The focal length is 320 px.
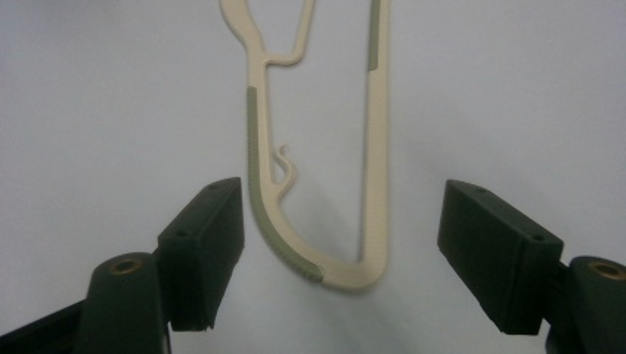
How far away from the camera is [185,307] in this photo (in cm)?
6.9

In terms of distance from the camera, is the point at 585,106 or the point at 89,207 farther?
the point at 585,106

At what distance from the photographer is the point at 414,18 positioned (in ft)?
0.777

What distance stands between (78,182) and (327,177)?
5.18 inches

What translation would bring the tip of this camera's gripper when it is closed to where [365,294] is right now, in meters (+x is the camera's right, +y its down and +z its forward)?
(0.016, 0.049, 0.039)

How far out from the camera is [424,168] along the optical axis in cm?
18.3

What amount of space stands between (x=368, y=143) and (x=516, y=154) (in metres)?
0.090

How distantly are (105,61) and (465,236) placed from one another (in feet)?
0.744

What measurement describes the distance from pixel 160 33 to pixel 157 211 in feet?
0.420

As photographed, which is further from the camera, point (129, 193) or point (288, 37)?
point (288, 37)

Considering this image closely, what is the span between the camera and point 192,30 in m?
0.218

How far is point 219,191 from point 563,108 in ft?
0.757

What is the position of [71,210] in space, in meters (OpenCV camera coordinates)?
(-0.122, 0.017, 0.162)

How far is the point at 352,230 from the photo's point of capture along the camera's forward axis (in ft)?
0.539

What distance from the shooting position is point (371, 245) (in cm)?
15.9

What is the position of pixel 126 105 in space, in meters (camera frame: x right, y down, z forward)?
(-0.111, -0.042, 0.190)

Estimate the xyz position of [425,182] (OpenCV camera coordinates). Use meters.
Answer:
(0.063, 0.003, 0.179)

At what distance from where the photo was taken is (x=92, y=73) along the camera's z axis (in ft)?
0.651

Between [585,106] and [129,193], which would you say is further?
[585,106]

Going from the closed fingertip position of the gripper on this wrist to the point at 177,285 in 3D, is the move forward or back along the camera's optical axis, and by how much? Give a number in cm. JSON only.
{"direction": "back", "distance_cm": 4.4}

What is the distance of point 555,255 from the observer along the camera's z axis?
67 millimetres

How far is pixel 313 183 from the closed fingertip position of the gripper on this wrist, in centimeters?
6.2

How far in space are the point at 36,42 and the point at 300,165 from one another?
0.628 ft

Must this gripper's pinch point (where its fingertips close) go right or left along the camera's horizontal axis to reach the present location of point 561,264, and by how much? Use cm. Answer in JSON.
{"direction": "right", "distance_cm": 4.5}

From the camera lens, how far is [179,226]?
0.072 meters
